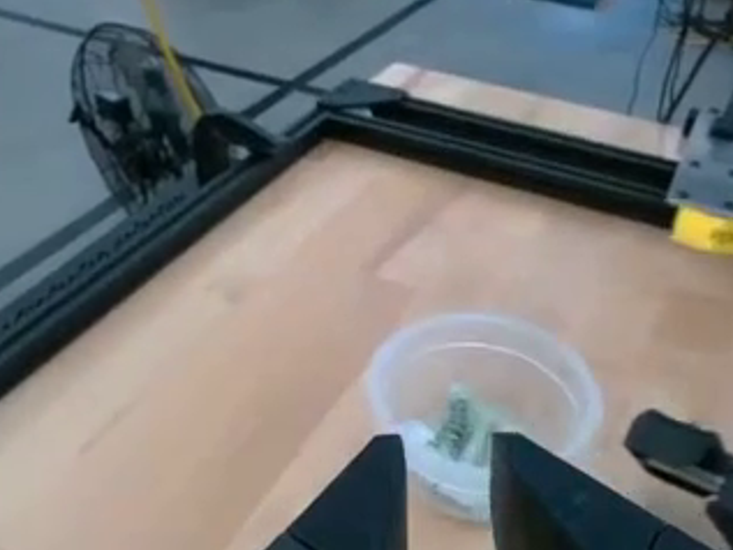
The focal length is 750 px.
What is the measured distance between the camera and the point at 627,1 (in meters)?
3.700

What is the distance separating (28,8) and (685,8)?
2.986 metres

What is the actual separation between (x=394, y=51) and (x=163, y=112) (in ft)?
5.407

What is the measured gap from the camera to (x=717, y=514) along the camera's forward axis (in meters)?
0.279

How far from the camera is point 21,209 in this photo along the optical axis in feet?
7.010

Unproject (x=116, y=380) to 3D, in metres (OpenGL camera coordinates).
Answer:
(-0.137, -0.058, -0.408)

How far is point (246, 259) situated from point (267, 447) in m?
0.162

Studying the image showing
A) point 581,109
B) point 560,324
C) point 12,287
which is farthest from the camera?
point 12,287

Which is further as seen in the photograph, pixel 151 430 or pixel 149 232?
pixel 149 232

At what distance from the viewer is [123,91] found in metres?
1.633

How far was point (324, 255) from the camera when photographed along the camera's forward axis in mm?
508

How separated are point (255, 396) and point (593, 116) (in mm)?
440

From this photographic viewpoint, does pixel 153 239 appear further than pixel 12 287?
No

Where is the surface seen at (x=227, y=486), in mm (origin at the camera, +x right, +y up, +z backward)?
(-67, -102, -353)

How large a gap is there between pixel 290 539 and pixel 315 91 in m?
2.831

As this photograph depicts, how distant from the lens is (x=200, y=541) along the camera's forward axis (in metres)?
0.328

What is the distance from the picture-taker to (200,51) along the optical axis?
121.55 inches

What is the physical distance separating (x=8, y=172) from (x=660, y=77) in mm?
2406

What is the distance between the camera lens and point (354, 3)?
11.786 ft

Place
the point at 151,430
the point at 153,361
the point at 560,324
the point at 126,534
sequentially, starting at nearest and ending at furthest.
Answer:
the point at 126,534
the point at 151,430
the point at 153,361
the point at 560,324

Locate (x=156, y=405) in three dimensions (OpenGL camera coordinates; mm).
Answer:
(-112, -70, -394)

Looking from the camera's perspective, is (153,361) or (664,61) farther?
(664,61)

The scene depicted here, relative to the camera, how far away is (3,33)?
125.49 inches
